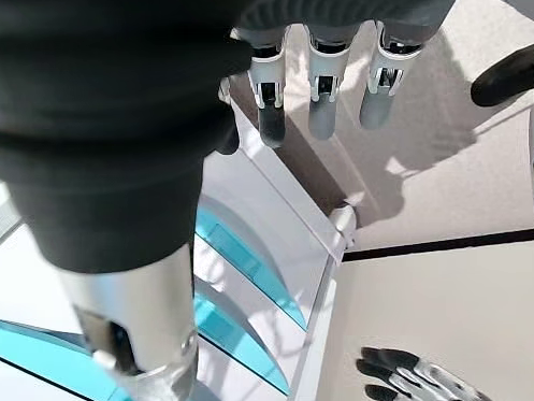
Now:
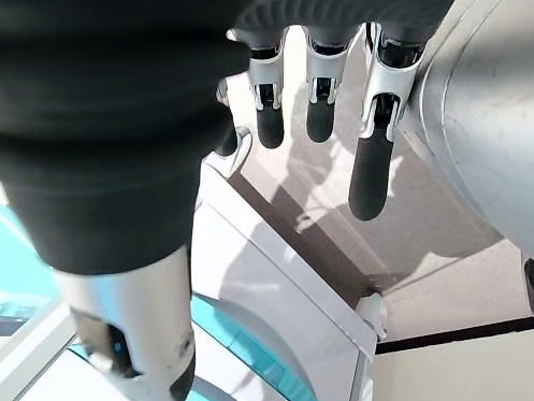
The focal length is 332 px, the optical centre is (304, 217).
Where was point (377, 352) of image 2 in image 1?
[343, 259]
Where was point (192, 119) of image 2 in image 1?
on the gripper
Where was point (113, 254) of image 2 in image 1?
on the gripper
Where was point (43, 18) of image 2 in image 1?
on the gripper
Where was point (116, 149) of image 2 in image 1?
on the gripper
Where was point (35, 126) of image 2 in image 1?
on the gripper
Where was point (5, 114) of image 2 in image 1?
on the gripper
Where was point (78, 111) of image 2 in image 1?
on the gripper
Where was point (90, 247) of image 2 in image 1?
on the gripper
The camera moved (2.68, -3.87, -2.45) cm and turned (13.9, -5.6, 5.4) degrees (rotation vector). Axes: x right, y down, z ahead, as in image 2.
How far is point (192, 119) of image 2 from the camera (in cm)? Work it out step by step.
Same point in image 1: it moves with the camera, so can't triangulate
Estimated depth: about 5.4 cm
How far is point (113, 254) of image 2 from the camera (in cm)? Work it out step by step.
Same point in image 1: it moves with the camera, so can't triangulate
Estimated depth: about 5.5 cm
